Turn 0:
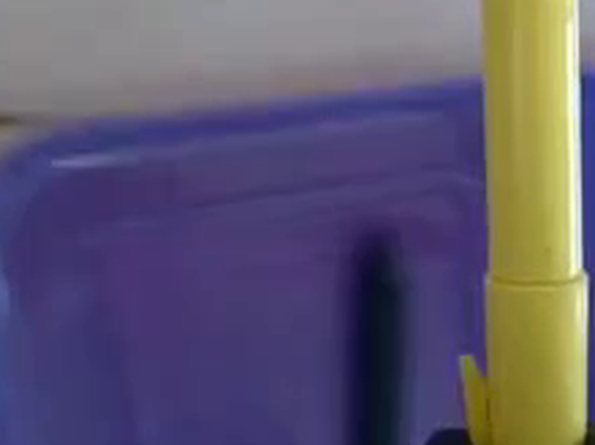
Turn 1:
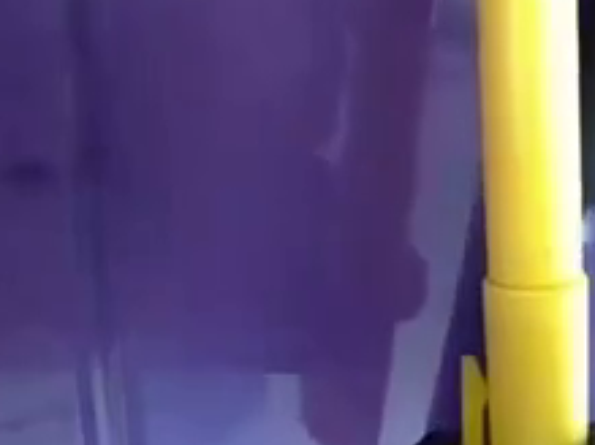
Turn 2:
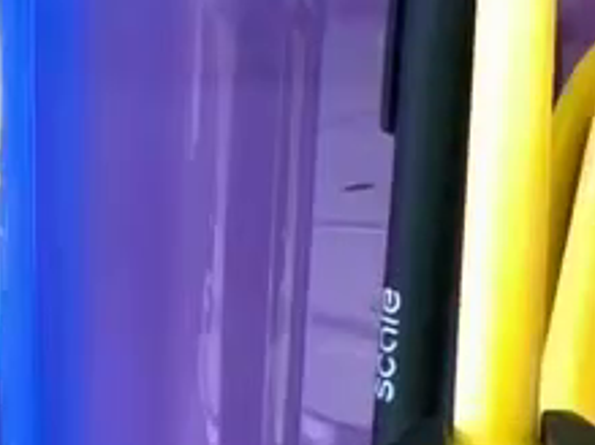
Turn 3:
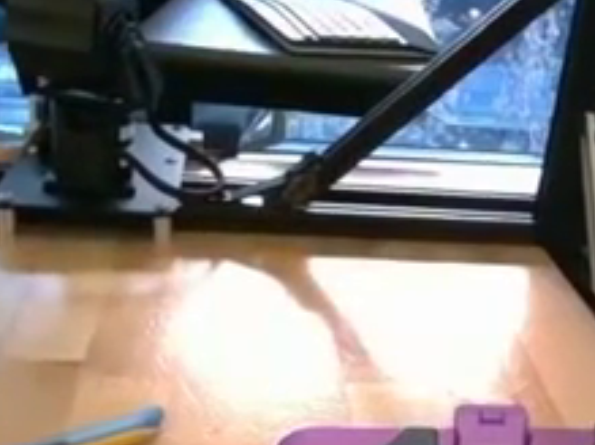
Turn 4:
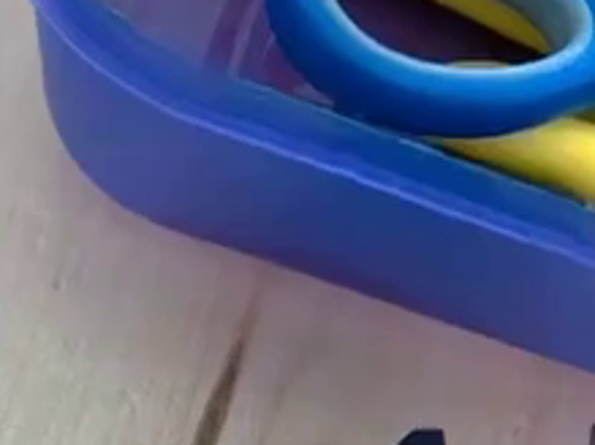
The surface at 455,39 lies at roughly 15 cm from the camera.
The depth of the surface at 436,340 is 13 cm.
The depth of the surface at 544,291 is 10 cm.
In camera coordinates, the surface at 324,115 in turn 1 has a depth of 11 cm.
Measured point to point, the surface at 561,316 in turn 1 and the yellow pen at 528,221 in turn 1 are 1 cm apart.
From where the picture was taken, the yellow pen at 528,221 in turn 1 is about 9 cm away.
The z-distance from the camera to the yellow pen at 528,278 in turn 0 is 9 cm.
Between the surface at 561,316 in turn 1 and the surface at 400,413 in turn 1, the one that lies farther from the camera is the surface at 400,413 in turn 1.
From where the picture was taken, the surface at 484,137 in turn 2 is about 10 cm away.
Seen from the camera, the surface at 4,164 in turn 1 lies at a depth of 9 cm.
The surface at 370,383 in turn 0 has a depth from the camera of 21 cm.
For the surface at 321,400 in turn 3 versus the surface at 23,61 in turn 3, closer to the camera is the surface at 321,400 in turn 3.
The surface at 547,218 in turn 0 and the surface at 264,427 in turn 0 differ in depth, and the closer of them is the surface at 547,218 in turn 0.
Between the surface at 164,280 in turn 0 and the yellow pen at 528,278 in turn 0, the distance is 11 cm.
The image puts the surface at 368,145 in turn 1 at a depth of 11 cm.
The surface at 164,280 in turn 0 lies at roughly 18 cm from the camera.
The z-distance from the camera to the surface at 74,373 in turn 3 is 49 cm.
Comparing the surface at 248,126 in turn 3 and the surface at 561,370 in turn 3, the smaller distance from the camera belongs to the surface at 561,370 in turn 3.
